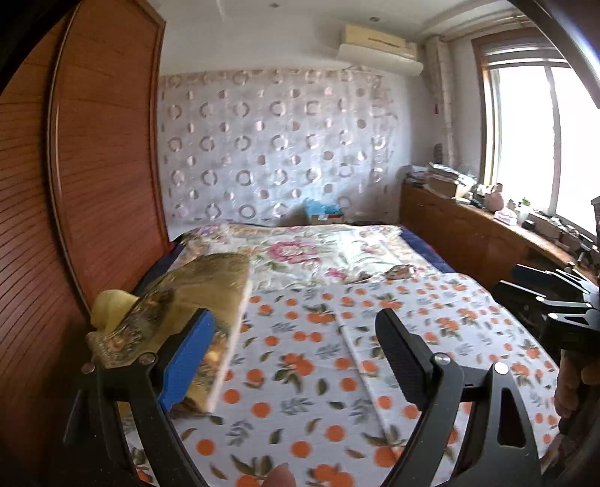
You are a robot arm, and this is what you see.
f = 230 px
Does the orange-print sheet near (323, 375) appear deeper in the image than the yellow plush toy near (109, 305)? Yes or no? No
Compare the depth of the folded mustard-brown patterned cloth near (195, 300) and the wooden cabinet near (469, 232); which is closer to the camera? folded mustard-brown patterned cloth
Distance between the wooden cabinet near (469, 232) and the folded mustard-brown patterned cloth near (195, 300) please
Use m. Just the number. 1.71
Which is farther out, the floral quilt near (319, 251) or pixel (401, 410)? floral quilt near (319, 251)
